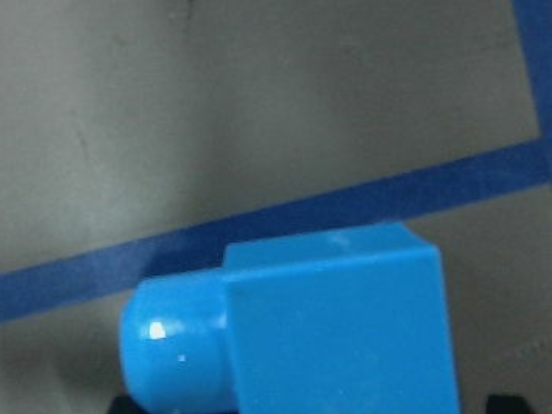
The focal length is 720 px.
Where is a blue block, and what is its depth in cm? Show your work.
Position in the image: (315, 338)
Edges: (151, 413), (454, 375)
Size in the image = √((454 - 151)² + (413 - 375)²) = 305 px
Real size ≈ 5.5 cm
Distance = focal length · real size / size in the image = 720 · 5.5 / 305 = 13.0 cm
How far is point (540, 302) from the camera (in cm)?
15.7
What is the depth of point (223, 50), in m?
0.152
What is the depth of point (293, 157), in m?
0.154
